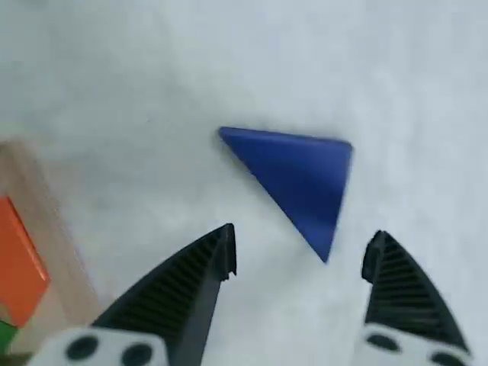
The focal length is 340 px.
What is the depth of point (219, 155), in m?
0.126
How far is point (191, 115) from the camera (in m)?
0.120
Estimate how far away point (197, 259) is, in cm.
10.6
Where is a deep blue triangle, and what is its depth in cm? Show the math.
Position in the image: (297, 179)
Edges: (271, 196), (339, 139)
Apparent size = √((339 - 271)² + (196 - 139)²) = 89 px
Physical size ≈ 3.1 cm
Depth = focal length · physical size / apparent size = 340 · 3.1 / 89 = 11.8 cm
